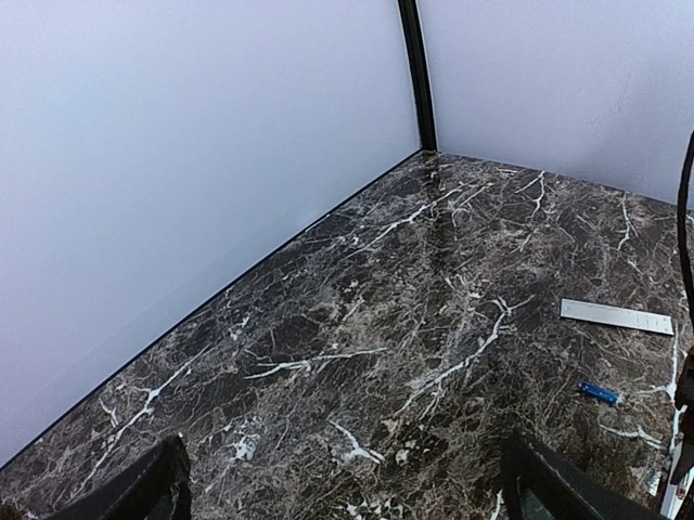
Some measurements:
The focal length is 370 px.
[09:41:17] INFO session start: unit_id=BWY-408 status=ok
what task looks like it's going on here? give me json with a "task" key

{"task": "unclear, maybe getting ready to pick up one of the small items"}

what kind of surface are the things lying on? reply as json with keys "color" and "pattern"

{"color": "dark brown-black", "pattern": "marble-like with white veins"}

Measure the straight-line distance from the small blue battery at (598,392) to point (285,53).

64.3 cm

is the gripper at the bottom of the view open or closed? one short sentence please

the gripper is open, with its two fingers wide apart.

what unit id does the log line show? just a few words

unit id BWY-408

